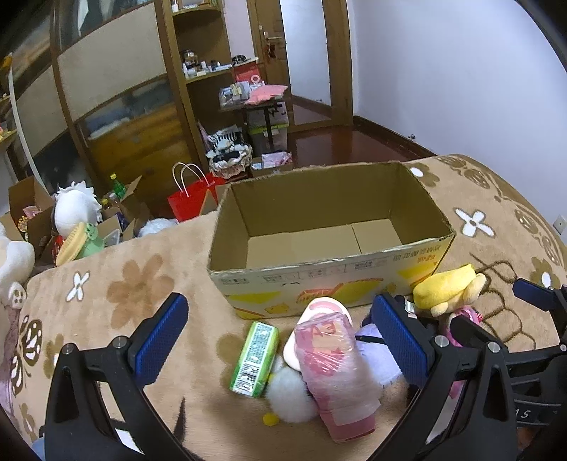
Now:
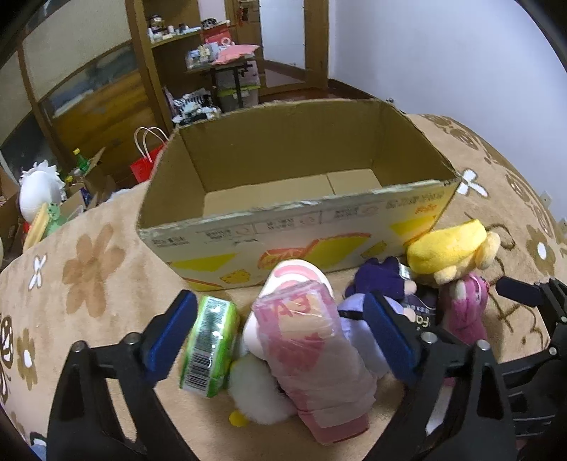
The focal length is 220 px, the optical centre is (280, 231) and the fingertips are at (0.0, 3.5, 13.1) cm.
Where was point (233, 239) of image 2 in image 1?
[282, 282]
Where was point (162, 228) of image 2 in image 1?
[231, 272]
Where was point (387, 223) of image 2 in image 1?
[395, 270]
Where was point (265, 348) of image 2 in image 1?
[301, 359]
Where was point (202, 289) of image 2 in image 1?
[247, 317]
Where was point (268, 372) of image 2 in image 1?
[300, 379]
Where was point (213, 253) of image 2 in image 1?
[263, 290]
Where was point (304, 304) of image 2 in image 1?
[331, 328]
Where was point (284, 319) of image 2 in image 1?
[316, 338]
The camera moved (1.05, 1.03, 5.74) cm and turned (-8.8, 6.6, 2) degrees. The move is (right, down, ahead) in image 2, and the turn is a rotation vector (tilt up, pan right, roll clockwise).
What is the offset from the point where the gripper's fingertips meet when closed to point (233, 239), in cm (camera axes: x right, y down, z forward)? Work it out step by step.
In image 1: (282, 282)
Lens distortion: small
With the camera's turn undone = (282, 282) rotated by (8.8, -6.6, -2) degrees = (258, 248)
Parallax in x = 258 − 233 = 25 px
Pixels from centre = 258 − 280 = -22 px
Depth = (focal length × move right − pixels from centre × move ahead) ÷ parallax = (220 × 1.05 − (-22) × 5.74) ÷ 25 = (231 − (-126.28)) ÷ 25 = 357.28 ÷ 25 = 14.3 cm
Right of the camera = (x − centre x) × depth ÷ focal length = (233 − 280) × 14.3 ÷ 220 = -3.1 cm
Down from the camera = (y − centre y) × depth ÷ focal length = (239 − 231) × 14.3 ÷ 220 = 0.5 cm
Offset = (right, down, depth) − fingertips = (-3.1, 0.5, 14.3) − (0.0, 3.5, 13.1) = (-3.1, -3.0, 1.2) cm
Would closing now pinch that exact spot? no
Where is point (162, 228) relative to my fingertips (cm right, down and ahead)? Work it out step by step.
In image 1: (231, 272)
Lens distortion: too large to triangulate
Depth ≈ 11.8 cm
Right of the camera ≈ -7.1 cm
Down from the camera ≈ -0.2 cm
Offset = (right, down, depth) − fingertips = (-7.1, -0.2, 11.8) − (0.0, 3.5, 13.1) = (-7.1, -3.7, -1.3) cm
Would closing now pinch that exact spot? no
